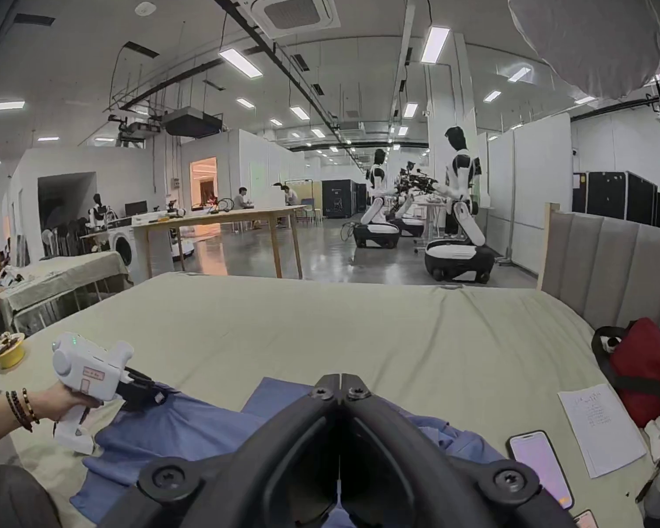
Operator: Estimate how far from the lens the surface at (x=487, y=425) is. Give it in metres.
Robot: It's about 0.301 metres away.
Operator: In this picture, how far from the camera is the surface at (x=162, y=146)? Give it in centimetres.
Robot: Approximately 610.2 centimetres.
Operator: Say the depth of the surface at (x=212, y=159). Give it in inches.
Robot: The depth is 266.6 inches.
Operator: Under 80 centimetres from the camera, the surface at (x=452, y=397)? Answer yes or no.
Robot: yes
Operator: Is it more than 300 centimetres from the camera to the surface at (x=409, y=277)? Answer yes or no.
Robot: no
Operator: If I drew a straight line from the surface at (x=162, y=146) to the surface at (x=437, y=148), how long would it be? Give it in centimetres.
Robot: Looks like 785.2 centimetres.
